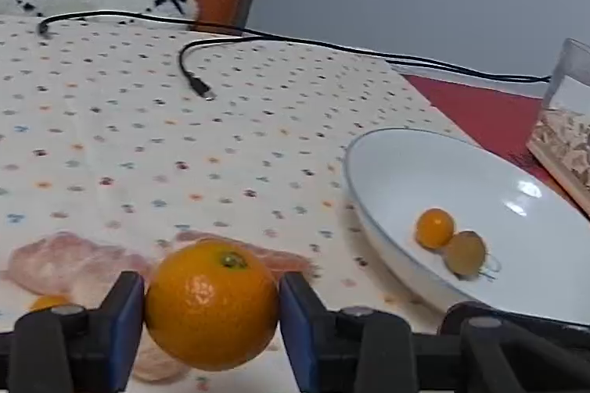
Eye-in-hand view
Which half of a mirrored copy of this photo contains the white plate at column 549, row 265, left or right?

Left.

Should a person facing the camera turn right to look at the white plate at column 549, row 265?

No.

